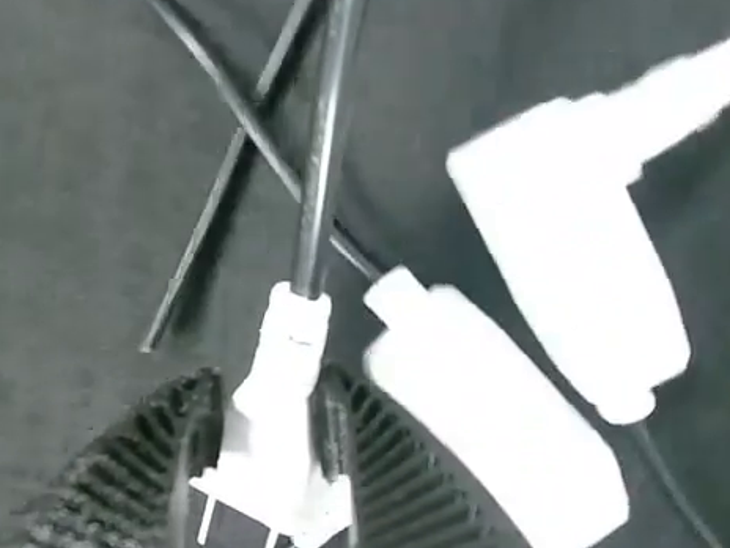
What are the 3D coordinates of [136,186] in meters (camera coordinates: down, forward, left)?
(-0.019, 0.152, 0.050)

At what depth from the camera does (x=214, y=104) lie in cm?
14.8

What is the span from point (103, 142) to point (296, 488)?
85mm

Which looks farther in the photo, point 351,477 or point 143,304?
point 143,304

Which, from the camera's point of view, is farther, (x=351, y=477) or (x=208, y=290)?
(x=208, y=290)

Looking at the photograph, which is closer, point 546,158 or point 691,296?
point 546,158

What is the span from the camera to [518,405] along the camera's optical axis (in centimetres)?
12.6

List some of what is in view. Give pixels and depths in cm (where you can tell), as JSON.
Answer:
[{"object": "small white two-prong plug", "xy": [280, 375], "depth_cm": 11.8}, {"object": "oblong white block", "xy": [493, 430], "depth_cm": 12.6}, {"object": "thinner black lead", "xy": [238, 147], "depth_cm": 14.9}, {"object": "black cord", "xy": [323, 147]}]

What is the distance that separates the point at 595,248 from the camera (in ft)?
0.39

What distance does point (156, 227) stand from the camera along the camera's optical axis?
0.15 metres

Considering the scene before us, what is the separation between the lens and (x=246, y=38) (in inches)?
5.75

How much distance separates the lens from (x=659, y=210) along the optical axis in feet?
0.47

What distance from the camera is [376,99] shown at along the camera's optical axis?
5.72 inches

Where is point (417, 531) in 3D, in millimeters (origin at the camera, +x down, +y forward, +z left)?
(33, 93, -7)

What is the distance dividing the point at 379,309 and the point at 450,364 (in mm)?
17

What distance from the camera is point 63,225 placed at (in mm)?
155

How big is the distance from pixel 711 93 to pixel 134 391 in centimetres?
12.7
